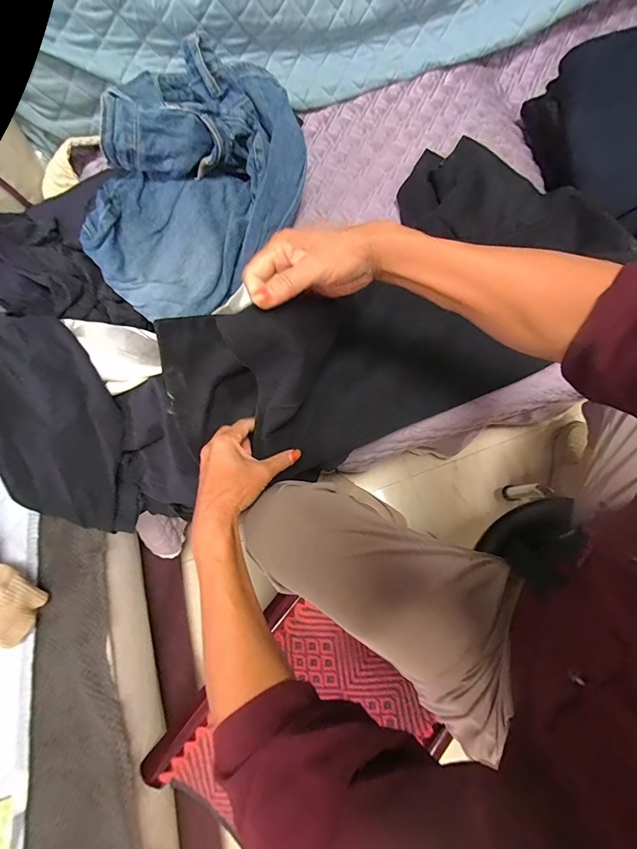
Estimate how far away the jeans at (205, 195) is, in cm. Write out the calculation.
Edges: (191, 34), (191, 317)
True span ≈ 35.7 cm
Apparent span = 317 − 34 = 283 px
Focal length ≈ 390 px
Depth = focal length × true span / apparent span = 390 × 35.7 / 283 = 49.2 cm
